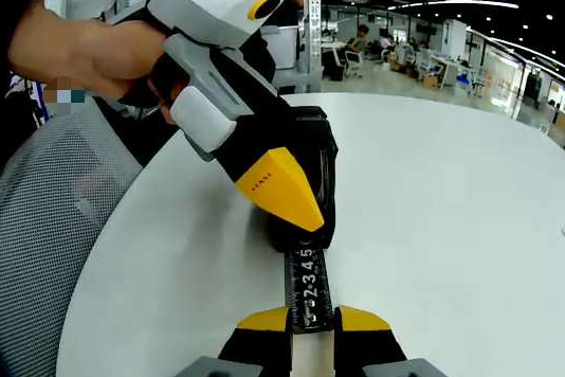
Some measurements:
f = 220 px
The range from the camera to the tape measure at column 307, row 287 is 12 centimeters.
